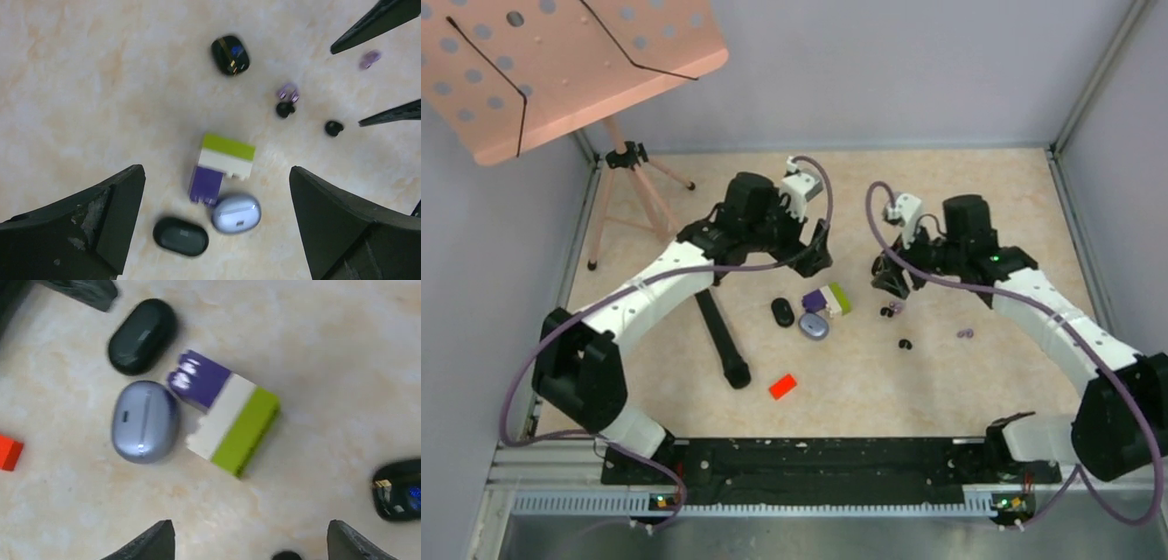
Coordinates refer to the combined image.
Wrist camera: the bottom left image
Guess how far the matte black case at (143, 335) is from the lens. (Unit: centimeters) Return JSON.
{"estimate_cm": 30.9}

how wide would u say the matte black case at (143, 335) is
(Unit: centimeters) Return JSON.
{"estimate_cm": 3.7}

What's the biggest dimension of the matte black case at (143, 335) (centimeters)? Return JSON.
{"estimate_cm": 6.5}

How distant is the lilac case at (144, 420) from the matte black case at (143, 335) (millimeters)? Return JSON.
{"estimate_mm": 70}

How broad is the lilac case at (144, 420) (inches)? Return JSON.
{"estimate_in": 1.9}

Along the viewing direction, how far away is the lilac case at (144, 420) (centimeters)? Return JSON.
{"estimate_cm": 29.4}

